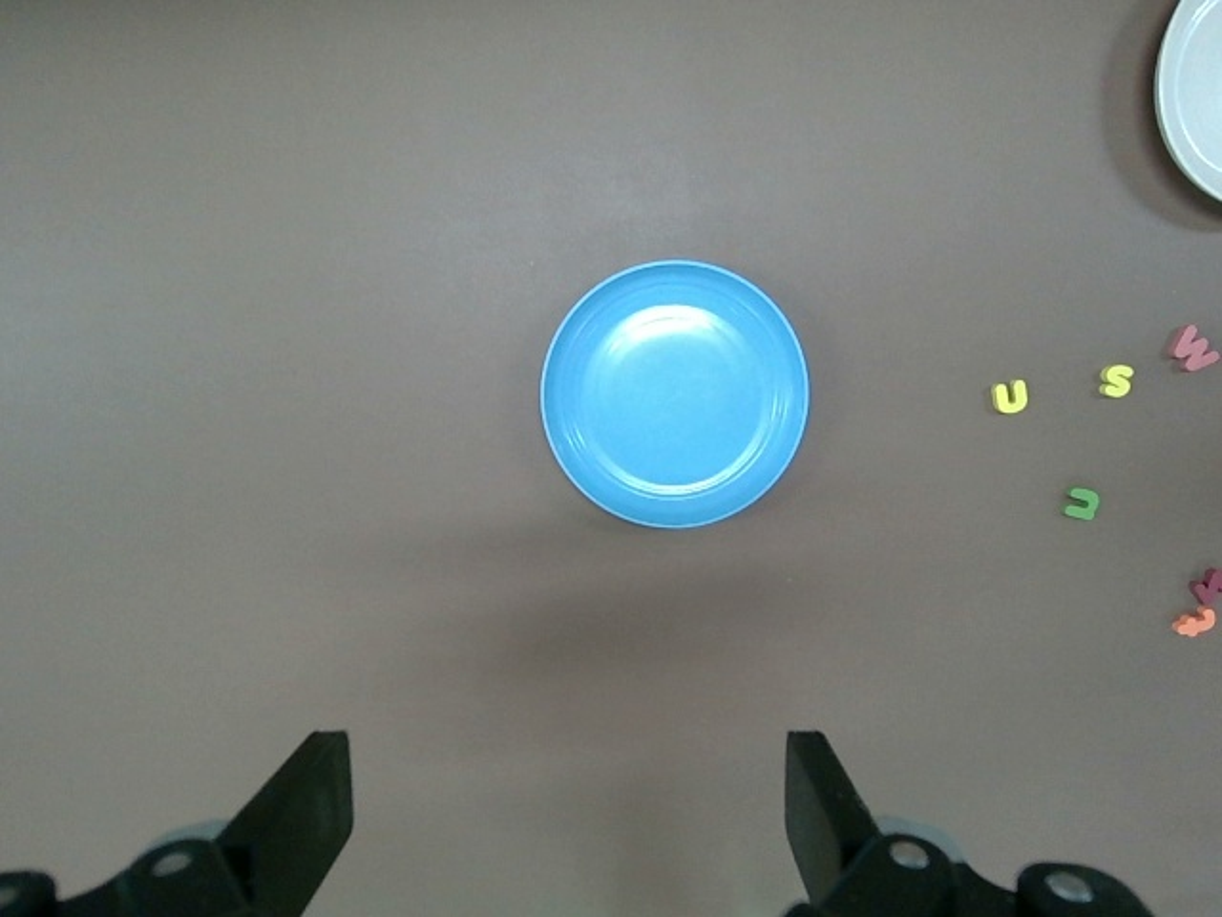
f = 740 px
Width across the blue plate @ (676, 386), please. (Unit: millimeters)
197 mm.

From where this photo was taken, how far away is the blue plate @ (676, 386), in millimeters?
563 mm.

